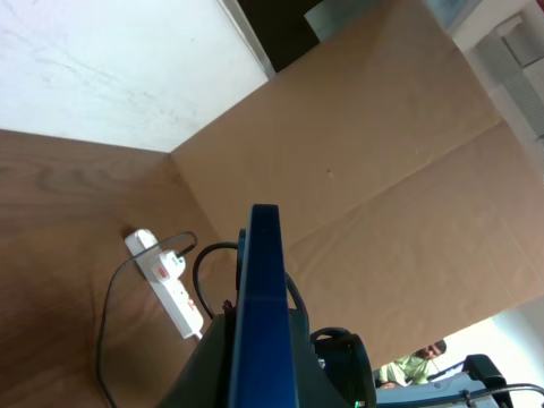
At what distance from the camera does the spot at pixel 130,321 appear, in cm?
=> About 54.0 centimeters.
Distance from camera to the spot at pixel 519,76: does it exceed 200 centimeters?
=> Yes.
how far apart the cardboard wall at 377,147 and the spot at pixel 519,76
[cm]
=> About 252.7 centimeters.
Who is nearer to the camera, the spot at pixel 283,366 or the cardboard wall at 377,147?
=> The spot at pixel 283,366.
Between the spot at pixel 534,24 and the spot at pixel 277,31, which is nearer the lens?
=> The spot at pixel 277,31.
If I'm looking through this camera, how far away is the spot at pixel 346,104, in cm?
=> About 95.6 centimeters.
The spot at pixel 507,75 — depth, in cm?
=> About 287.6 centimeters.
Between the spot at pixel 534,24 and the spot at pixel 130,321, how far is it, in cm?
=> About 318.0 centimeters.
